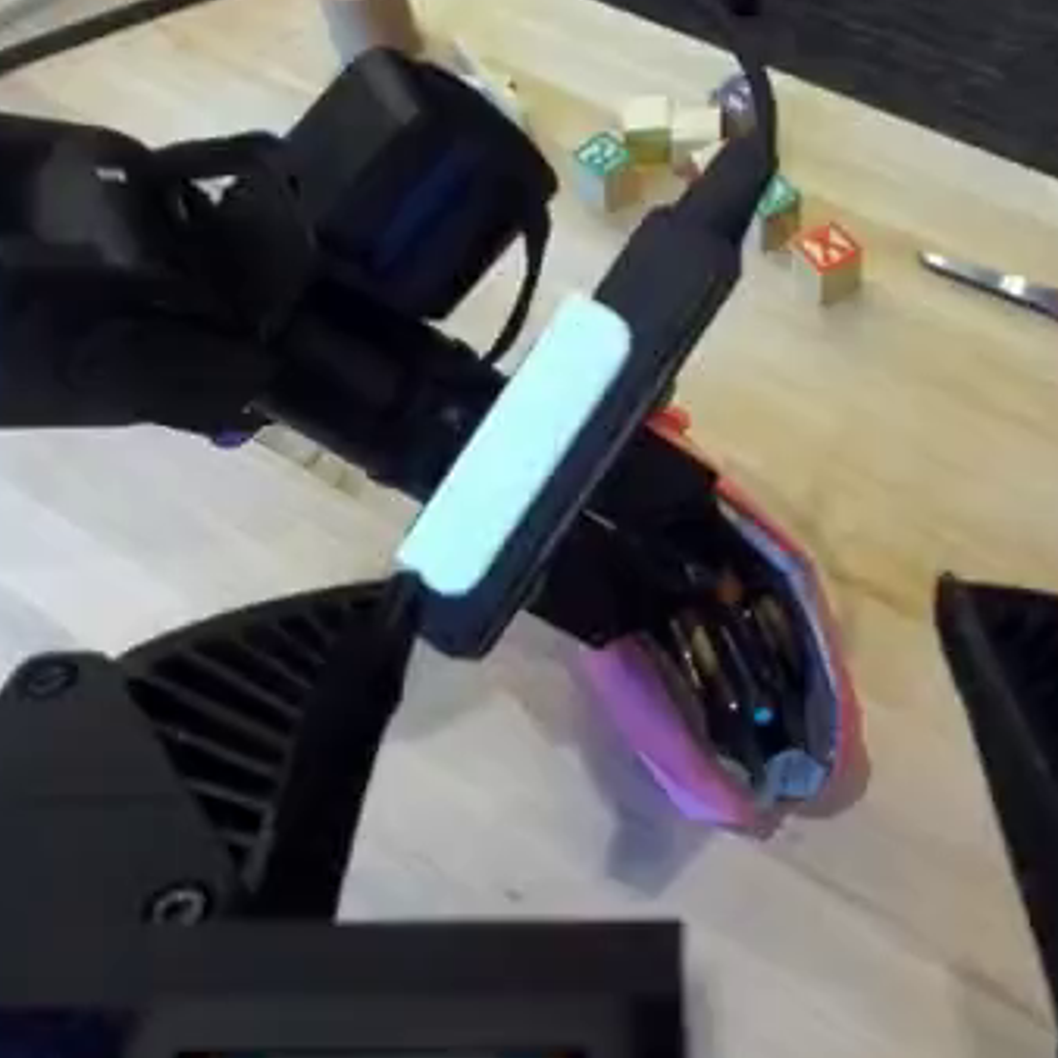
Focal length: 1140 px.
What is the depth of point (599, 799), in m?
0.54
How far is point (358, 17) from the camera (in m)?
0.76
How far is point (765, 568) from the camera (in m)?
0.50
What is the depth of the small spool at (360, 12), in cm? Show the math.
Actual size ~ 5.4 cm
Endpoints: (328, 21), (407, 0)
Apparent size = sqrt((407 - 328)**2 + (21 - 0)**2) = 82 px
Depth = focal length * actual size / apparent size = 1140 * 5.4 / 82 = 75.1 cm
